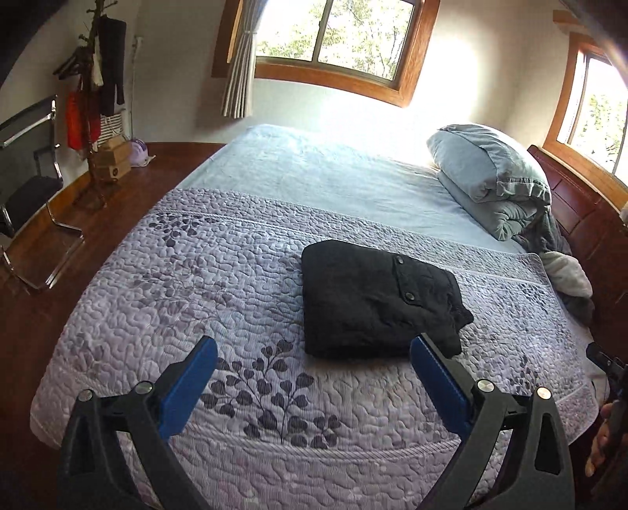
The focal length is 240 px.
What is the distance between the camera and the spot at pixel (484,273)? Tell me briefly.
Estimated at 66.4 cm.
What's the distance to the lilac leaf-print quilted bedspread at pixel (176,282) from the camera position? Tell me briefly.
Roughly 40.4 cm from the viewpoint.
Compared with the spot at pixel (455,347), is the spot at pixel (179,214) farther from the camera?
yes
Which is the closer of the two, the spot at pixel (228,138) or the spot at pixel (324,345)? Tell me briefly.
It looks like the spot at pixel (324,345) is nearer.
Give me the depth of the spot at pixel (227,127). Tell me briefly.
The spot at pixel (227,127) sits about 174.1 cm away.
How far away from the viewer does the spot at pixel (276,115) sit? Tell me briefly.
Roughly 168.9 cm from the viewpoint.
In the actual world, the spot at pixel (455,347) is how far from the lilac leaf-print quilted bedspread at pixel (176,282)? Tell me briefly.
About 55.7 cm, straight-line.
